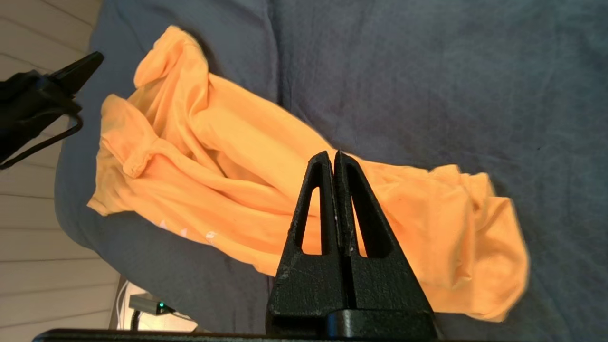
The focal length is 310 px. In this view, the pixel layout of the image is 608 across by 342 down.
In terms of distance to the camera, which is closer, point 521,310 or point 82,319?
point 521,310

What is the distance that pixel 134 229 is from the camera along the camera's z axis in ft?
1.406

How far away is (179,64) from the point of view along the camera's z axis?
40.9cm

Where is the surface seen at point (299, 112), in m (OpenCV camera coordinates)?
(-0.007, -0.057, 0.296)

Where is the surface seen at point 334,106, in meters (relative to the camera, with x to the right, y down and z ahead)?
(0.025, -0.059, 0.276)

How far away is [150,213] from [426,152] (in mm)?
339

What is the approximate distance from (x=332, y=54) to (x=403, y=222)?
0.581 feet

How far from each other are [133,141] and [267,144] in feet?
0.789

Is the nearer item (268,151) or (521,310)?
(521,310)

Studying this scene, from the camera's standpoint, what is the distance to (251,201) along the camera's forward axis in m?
0.289

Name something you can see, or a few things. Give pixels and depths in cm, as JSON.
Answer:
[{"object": "garment", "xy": [237, 156], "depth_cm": 29.7}]

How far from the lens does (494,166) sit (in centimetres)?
20.2

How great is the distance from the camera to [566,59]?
19.0cm

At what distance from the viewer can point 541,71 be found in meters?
0.196

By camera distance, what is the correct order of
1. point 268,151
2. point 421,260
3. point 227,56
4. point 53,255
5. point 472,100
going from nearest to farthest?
point 421,260 → point 472,100 → point 268,151 → point 227,56 → point 53,255

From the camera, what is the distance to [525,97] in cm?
19.8

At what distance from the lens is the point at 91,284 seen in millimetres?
1383

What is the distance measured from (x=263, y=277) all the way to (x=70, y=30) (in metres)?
1.393
